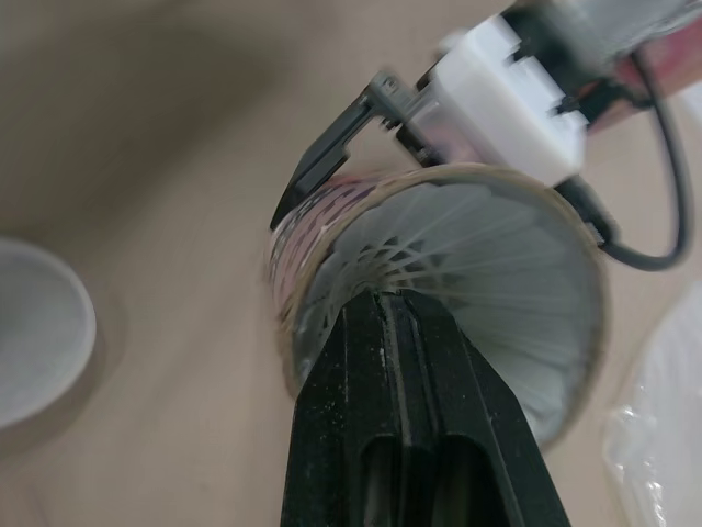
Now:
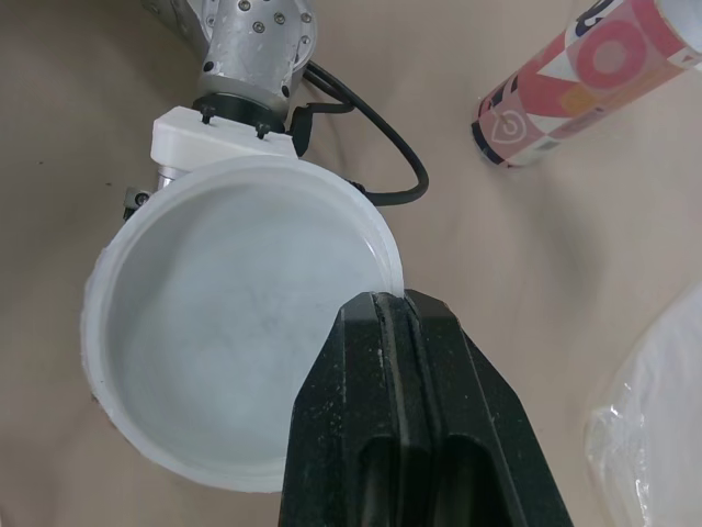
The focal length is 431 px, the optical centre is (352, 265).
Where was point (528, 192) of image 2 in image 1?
hidden
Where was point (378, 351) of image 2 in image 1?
on the gripper
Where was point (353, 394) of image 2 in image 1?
on the gripper
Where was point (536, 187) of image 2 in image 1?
hidden
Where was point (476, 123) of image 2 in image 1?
hidden
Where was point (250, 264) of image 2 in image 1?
out of view
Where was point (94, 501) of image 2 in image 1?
out of view
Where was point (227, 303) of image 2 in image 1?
out of view
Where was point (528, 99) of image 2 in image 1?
hidden
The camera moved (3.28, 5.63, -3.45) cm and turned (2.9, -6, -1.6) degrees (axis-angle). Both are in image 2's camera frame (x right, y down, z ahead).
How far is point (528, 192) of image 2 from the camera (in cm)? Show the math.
Match in image 1: hidden, so can't triangulate
Depth by eye ~ 36.3 cm
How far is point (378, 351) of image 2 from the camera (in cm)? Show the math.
Match in image 1: it moves with the camera, so can't triangulate
Depth by eye ~ 6.7 cm
